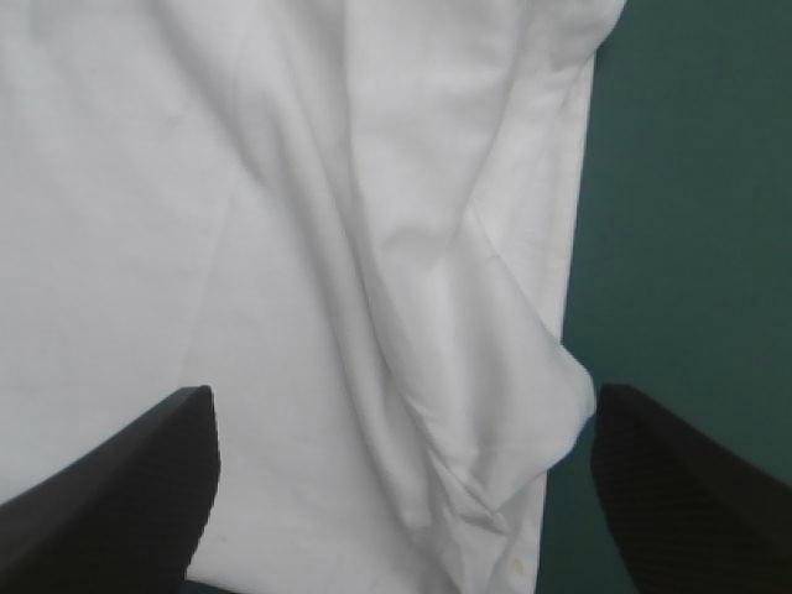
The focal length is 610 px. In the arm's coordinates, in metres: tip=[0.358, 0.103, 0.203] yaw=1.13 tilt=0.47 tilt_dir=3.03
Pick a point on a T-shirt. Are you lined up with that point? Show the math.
T-shirt: at (186, 186)
Going straight down, the gripper lands at: (437, 384)
Offset right in the image ≈ -0.110 m
Offset up in the image ≈ 0.075 m
Image right, in the arm's axes = (cos(yaw), sin(yaw)) = (cos(1.13), sin(1.13)) = (0.427, 0.904)
Image up, in the arm's axes = (-sin(yaw), cos(yaw)) = (-0.904, 0.427)
Move = offset right × image right + offset up × image up = -0.110 × (0.427, 0.904) + 0.075 × (-0.904, 0.427) = (-0.115, -0.067) m
New position = tip + move = (0.358, 0.103) + (-0.115, -0.067) = (0.243, 0.036) m
Length of the move = √((-0.115)² + (-0.067)²) = 0.133 m
Lined up (within 0.02 m)? 0.133 ≥ 0.02, so no
